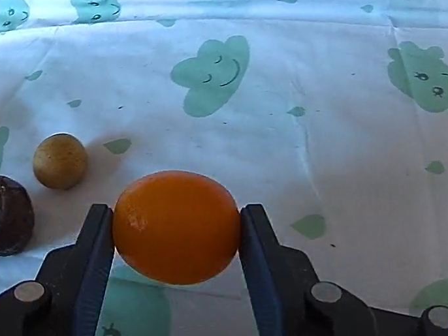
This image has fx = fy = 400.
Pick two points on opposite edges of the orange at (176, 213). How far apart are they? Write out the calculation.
True span ≈ 3.4 cm
Endpoints: (176, 171), (176, 284)
Apparent span = 284 - 171 = 113 px
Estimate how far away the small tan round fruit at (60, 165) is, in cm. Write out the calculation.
True span ≈ 2.6 cm
Endpoints: (60, 133), (60, 189)
Apparent span = 189 - 133 = 56 px
Distance = focal length * true span / apparent span = 400 * 2.6 / 56 = 18.6 cm
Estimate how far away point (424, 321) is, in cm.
6.2
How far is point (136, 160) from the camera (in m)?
0.191
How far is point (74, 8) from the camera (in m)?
0.314
